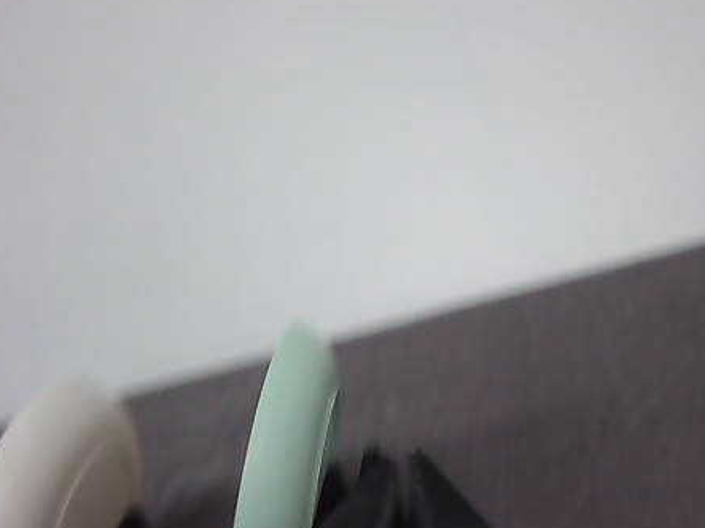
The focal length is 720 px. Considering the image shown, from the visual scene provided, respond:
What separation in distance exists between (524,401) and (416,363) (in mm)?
149

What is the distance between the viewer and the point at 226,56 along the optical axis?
72.9cm

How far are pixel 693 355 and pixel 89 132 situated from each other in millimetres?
619

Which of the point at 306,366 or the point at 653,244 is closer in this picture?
the point at 306,366

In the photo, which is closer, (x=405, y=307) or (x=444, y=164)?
(x=444, y=164)

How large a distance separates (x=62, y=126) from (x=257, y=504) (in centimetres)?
58.1

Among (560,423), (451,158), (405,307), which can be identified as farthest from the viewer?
(405,307)

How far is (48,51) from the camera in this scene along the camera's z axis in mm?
748

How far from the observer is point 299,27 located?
0.71 m

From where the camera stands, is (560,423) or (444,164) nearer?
(560,423)

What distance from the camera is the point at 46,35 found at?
0.74 metres

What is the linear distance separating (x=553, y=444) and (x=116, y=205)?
52.6 centimetres

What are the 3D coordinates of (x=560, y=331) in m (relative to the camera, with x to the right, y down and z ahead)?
(0.199, 0.065, 0.675)

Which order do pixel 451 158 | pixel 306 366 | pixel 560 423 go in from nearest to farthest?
pixel 306 366 < pixel 560 423 < pixel 451 158

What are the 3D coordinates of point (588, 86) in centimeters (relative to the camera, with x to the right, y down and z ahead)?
(22.9, -17.2, 69.9)

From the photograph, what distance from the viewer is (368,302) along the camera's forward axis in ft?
2.66

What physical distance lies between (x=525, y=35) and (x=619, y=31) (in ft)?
0.29

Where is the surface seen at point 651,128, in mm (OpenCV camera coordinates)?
(296, -135, 705)

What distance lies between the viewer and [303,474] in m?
0.33

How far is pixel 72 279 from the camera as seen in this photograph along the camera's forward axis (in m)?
0.84

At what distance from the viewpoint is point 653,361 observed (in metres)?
0.58

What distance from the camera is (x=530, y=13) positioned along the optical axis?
68.2cm

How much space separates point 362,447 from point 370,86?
13.83 inches
